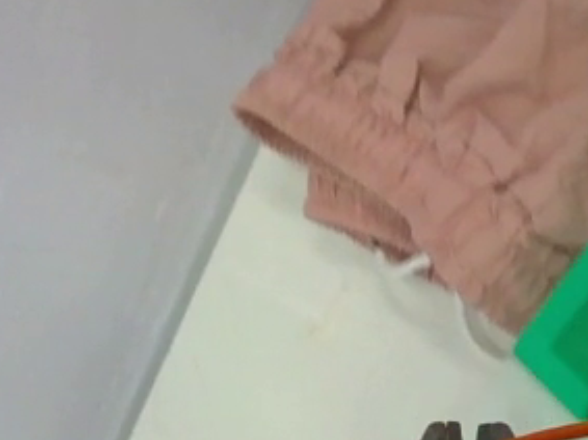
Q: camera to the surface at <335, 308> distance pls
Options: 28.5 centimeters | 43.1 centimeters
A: 43.1 centimeters
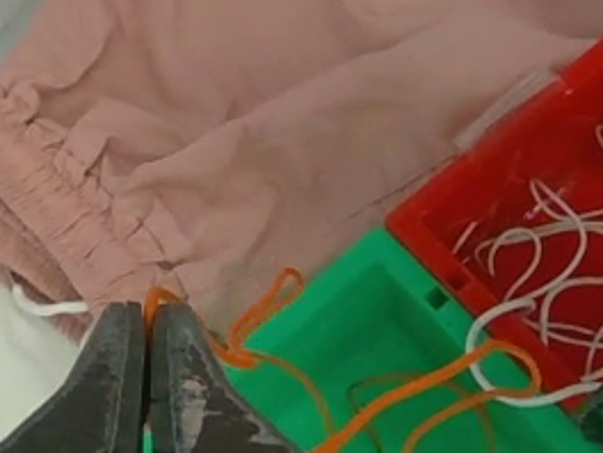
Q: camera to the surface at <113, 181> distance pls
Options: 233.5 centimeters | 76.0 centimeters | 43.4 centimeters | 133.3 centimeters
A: 43.4 centimeters
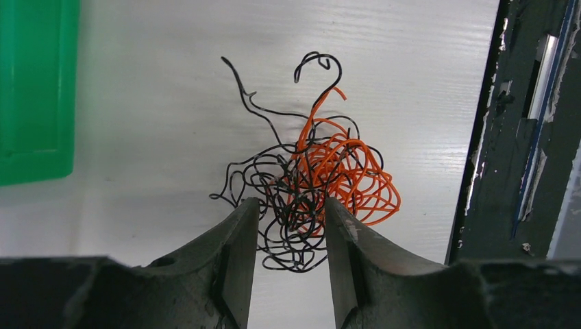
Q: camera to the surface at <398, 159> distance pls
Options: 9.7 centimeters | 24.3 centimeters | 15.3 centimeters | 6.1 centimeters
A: 24.3 centimeters
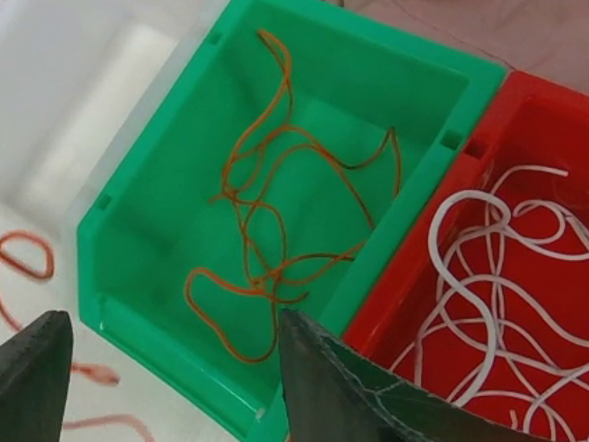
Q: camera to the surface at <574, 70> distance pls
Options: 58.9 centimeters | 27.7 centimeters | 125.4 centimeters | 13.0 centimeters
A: 27.7 centimeters
